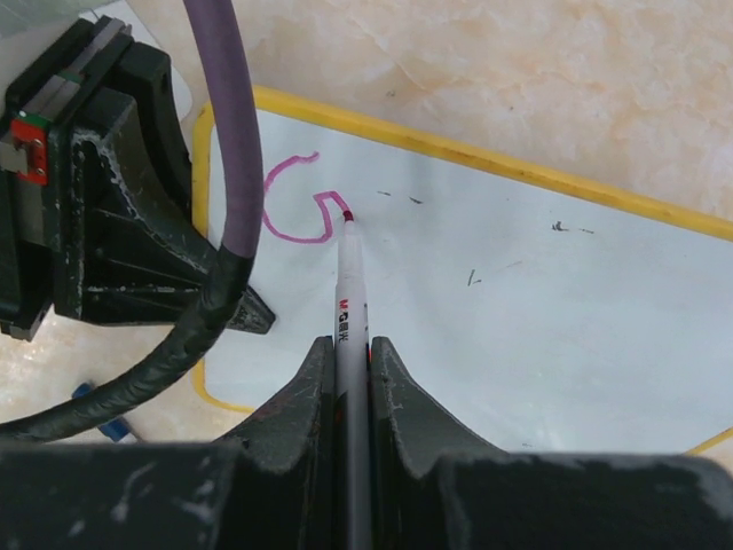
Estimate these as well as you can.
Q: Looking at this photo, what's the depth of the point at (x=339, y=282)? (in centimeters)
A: 16cm
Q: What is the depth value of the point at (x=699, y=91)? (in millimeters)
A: 369mm
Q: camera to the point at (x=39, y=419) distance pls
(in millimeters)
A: 123mm
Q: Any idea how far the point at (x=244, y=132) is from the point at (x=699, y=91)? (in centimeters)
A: 41cm
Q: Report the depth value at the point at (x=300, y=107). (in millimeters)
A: 158mm
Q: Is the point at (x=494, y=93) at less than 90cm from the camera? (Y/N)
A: Y
